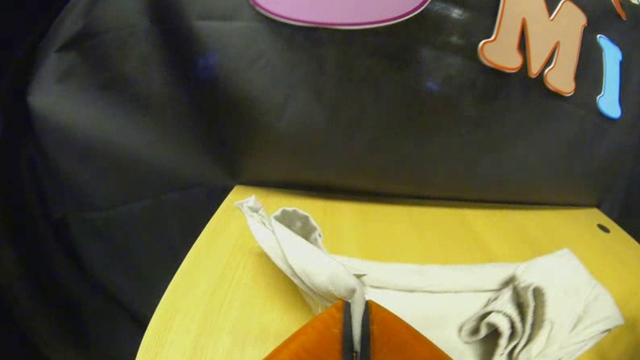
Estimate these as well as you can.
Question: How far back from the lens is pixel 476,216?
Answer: 45.3 cm

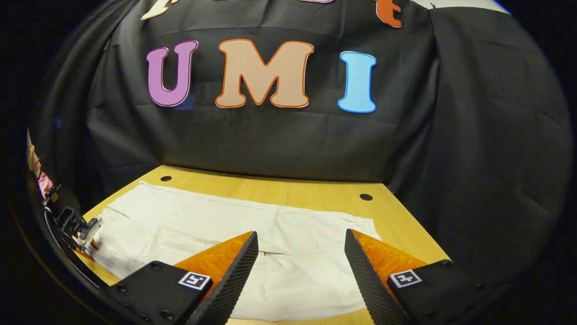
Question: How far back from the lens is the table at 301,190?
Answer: 68.1 cm

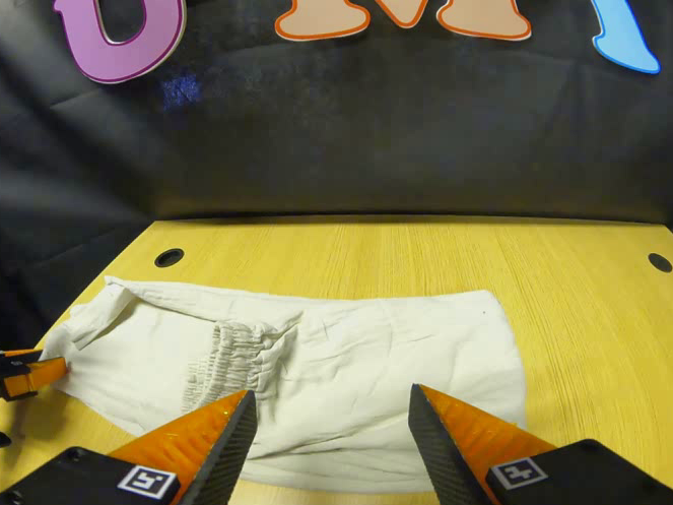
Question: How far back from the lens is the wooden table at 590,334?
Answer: 29.8 cm

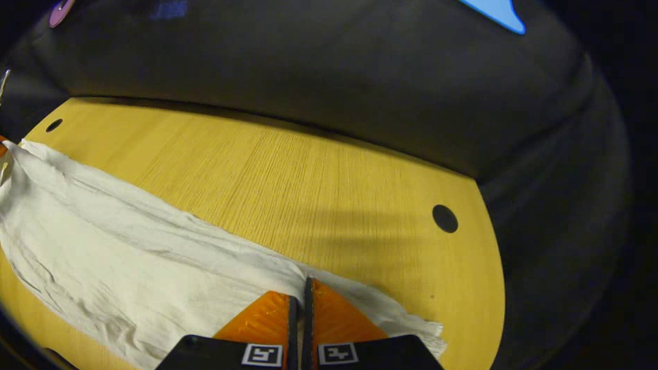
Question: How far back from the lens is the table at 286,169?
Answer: 29.3 cm

